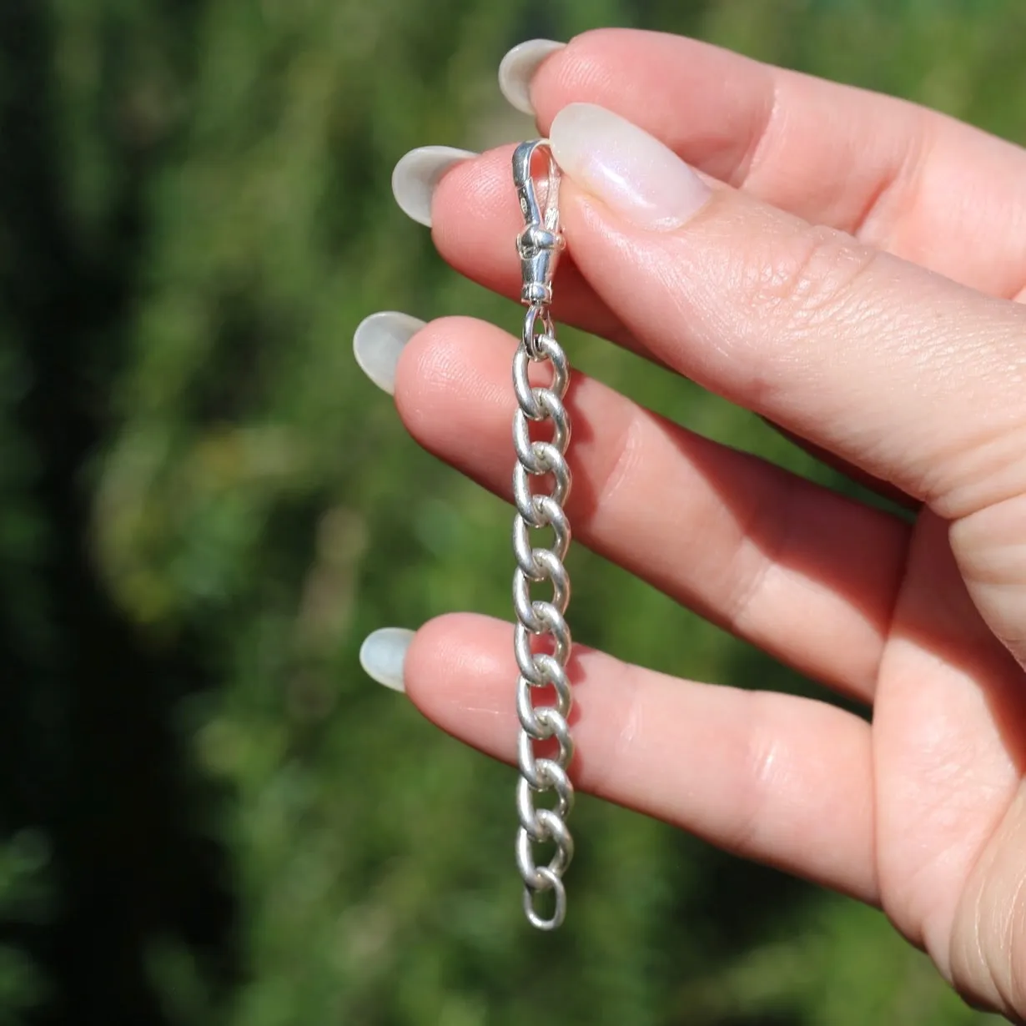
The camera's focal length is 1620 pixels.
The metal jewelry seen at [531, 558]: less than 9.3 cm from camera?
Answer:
No.
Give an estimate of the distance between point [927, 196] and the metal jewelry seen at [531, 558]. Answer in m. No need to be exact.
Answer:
0.08 m.
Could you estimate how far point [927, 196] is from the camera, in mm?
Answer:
232 mm.
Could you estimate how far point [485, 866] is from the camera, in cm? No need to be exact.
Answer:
27 cm.
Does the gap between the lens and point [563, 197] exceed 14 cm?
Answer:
Yes.
